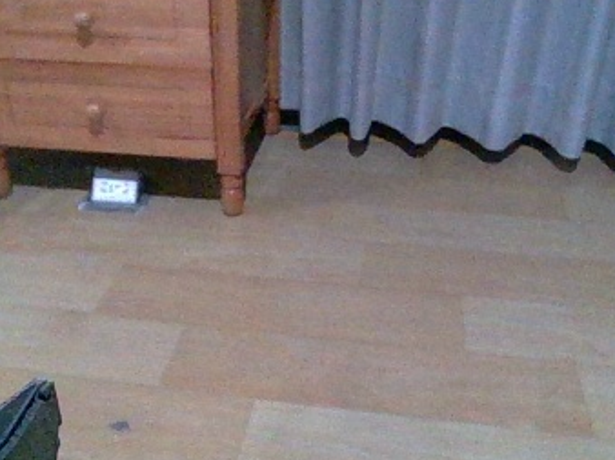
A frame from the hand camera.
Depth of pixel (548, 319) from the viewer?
The depth is 39.8 inches.
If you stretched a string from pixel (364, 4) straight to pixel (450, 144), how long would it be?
14.9 inches or so.
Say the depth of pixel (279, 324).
It's roughly 38.8 inches from the lens.
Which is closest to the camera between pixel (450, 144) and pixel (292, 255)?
Pixel (292, 255) is closer.
